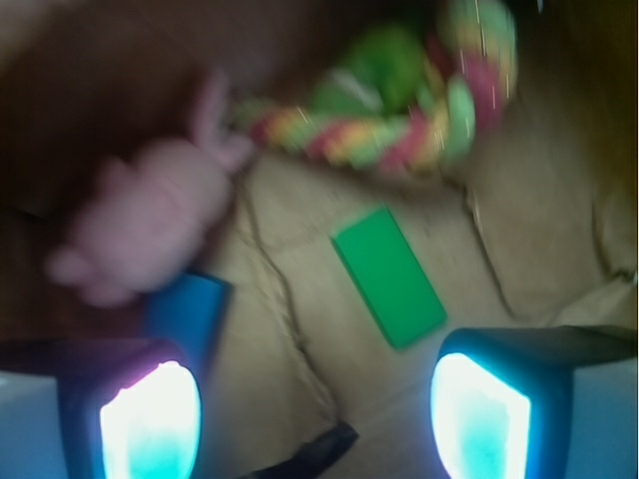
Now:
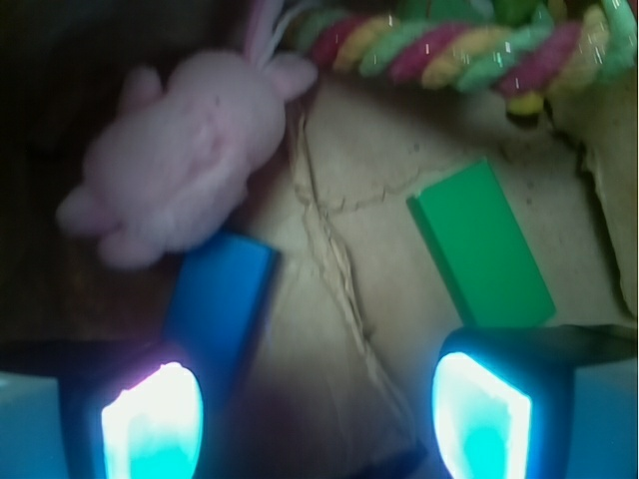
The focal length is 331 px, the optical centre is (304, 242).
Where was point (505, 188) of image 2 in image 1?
[406, 225]
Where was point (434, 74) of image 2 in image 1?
[333, 156]
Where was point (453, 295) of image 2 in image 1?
[368, 312]
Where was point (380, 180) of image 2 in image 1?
[309, 222]
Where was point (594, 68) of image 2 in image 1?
[438, 156]
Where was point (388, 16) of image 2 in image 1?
[300, 113]
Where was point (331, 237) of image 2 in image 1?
[272, 271]
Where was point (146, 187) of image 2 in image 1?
[121, 247]
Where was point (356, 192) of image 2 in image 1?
[291, 232]
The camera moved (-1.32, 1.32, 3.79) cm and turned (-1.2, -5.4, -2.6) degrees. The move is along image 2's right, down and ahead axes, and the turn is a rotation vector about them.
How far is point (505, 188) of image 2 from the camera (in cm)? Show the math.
Same point in image 1: (406, 225)
Lens distortion: too large to triangulate
Estimated depth ≈ 13.9 cm
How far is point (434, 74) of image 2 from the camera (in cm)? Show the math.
Same point in image 1: (333, 156)
Lens distortion: too large to triangulate
Estimated depth ≈ 9.8 cm
